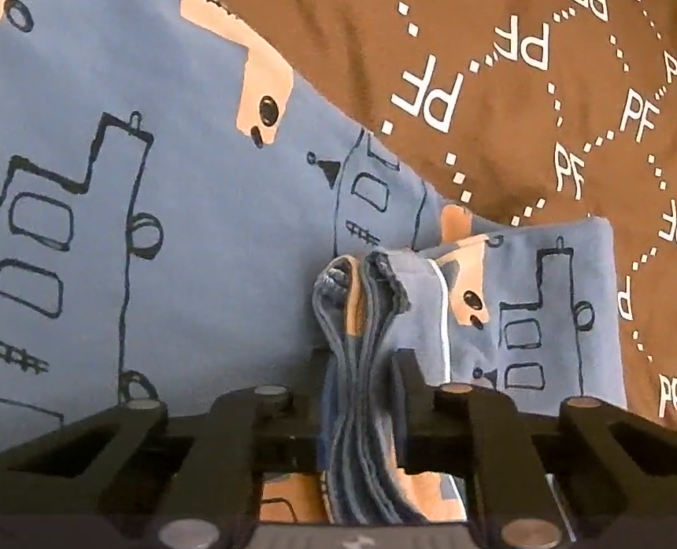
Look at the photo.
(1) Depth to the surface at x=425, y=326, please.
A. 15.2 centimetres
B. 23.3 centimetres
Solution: A. 15.2 centimetres
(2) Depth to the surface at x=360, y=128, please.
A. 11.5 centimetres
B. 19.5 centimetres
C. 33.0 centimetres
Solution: B. 19.5 centimetres
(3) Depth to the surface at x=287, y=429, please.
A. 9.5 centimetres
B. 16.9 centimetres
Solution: A. 9.5 centimetres
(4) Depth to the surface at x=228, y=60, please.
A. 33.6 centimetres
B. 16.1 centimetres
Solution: B. 16.1 centimetres
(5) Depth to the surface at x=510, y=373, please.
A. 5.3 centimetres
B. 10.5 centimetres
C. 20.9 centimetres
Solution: C. 20.9 centimetres
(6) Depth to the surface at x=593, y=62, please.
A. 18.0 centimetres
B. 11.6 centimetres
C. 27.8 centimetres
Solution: C. 27.8 centimetres
